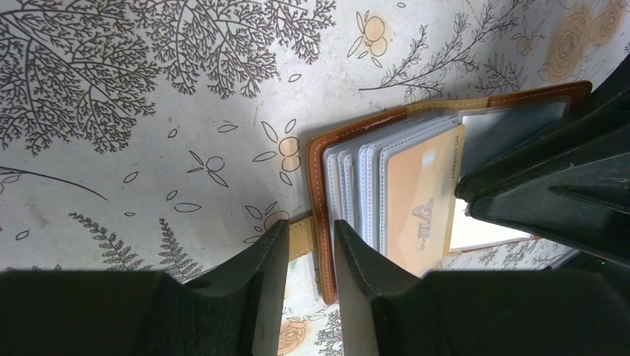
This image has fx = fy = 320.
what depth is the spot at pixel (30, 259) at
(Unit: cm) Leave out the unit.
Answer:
11
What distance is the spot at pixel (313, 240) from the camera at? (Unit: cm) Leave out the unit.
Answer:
16
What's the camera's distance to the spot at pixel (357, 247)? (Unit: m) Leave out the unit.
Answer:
0.10
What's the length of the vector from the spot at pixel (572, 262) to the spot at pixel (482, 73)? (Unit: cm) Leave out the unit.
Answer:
31
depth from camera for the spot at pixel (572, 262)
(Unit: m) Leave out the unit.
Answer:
0.36
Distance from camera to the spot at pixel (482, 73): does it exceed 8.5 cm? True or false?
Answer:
True.
